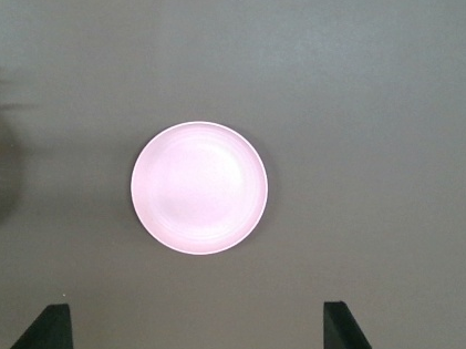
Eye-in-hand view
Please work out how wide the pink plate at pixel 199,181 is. roughly 7.8 inches
